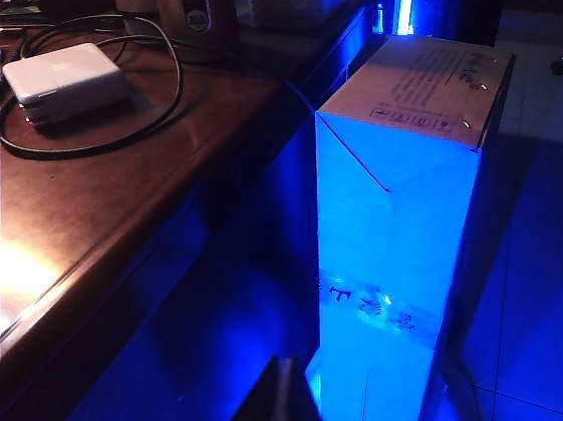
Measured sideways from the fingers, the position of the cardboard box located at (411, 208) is 65mm to the right.
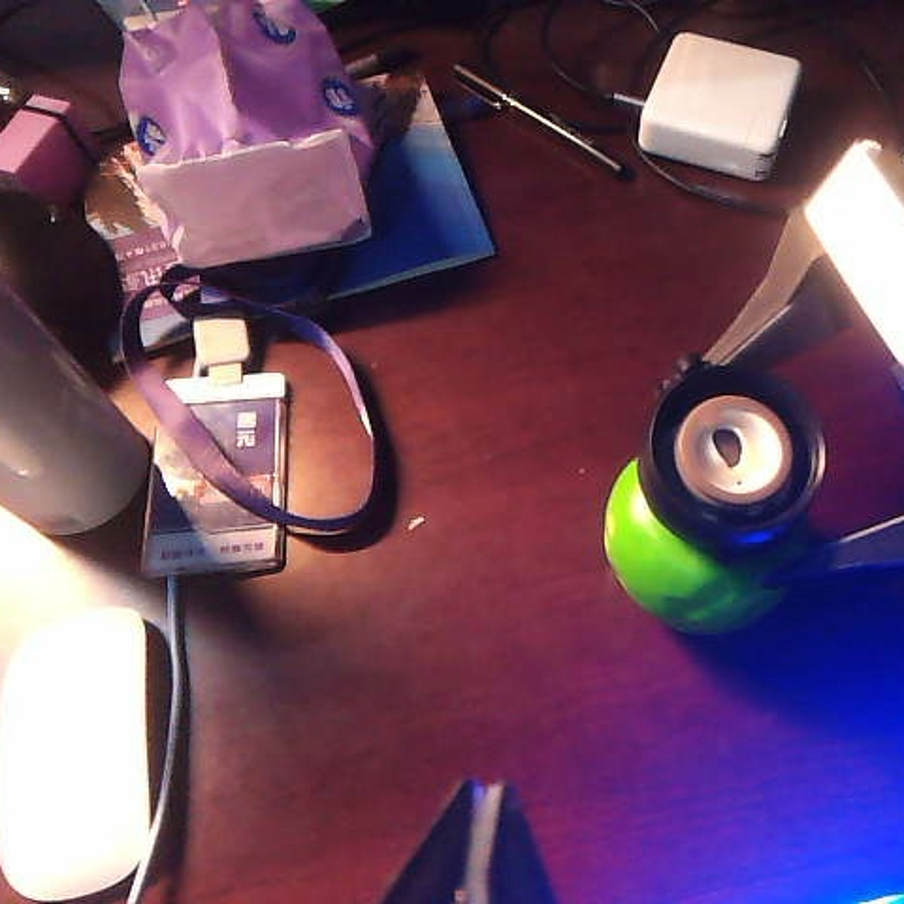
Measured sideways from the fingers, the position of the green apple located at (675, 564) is 47mm to the right.
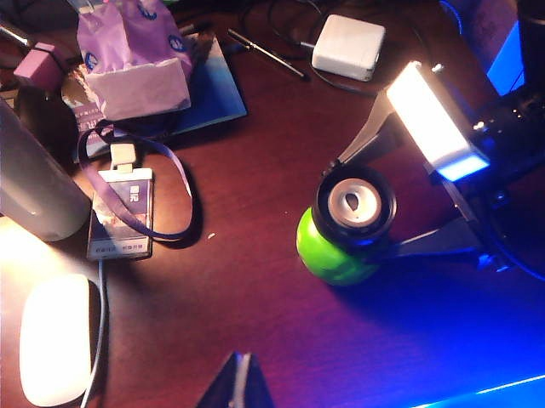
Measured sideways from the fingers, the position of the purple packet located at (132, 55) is 143mm to the left.
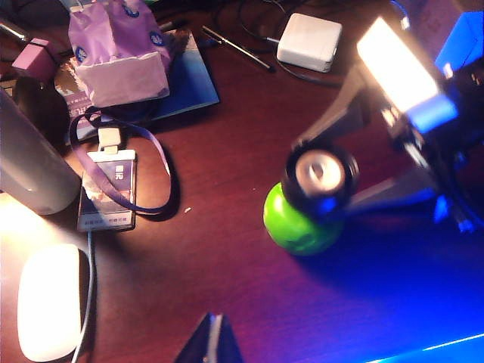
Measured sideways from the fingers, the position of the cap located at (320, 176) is 67mm to the right.
